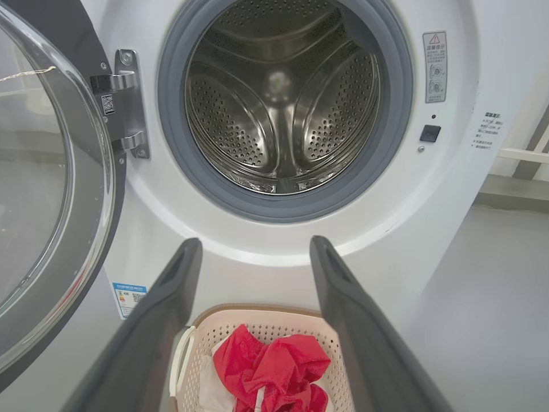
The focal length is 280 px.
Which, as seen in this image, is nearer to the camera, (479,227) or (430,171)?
(430,171)

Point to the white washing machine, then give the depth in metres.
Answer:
[449, 189], 0.433 metres

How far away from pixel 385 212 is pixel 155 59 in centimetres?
43.0

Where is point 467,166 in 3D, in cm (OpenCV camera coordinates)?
(28.0, -5.7, 41.5)

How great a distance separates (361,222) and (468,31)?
29.7cm

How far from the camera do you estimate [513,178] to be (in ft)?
4.683

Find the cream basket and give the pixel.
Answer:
(186, 357)

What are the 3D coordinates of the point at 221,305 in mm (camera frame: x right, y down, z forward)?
(-109, 203, 551)

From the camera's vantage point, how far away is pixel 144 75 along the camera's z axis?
391mm

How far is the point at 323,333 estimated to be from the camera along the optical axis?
54.3 cm

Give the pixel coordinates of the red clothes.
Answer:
[272, 367]

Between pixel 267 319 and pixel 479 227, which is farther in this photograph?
pixel 479 227

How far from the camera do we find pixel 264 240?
53.5 cm

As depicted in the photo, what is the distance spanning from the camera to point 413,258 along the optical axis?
501 mm

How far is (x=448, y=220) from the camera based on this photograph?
45.8 cm

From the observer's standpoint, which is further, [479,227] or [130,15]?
[479,227]

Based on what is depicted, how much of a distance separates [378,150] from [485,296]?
778mm

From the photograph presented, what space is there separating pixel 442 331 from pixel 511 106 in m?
0.611

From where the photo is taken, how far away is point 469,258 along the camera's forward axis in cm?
106.2

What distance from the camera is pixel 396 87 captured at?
0.392m
